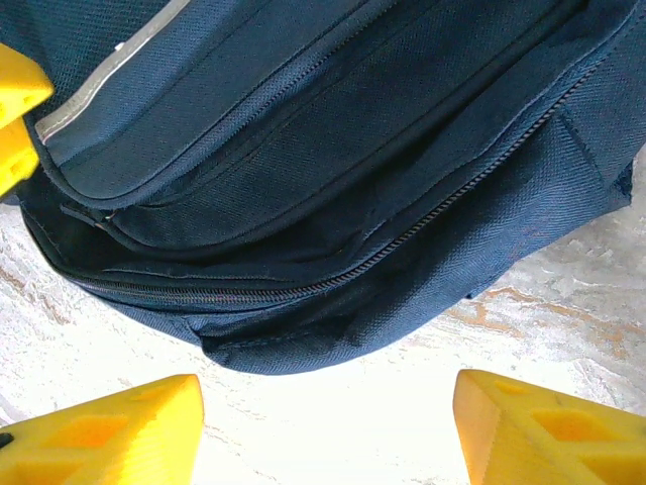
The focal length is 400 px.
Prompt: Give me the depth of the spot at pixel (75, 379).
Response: Looks like 27.7 cm.

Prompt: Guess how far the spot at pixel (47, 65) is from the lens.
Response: Its depth is about 16.3 cm.

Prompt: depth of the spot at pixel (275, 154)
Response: 15.1 cm, roughly.

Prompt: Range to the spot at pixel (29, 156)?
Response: Roughly 17.9 cm.

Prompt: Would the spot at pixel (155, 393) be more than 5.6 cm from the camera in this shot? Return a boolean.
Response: True

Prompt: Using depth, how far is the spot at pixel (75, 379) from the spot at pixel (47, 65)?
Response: Close to 21.5 cm.

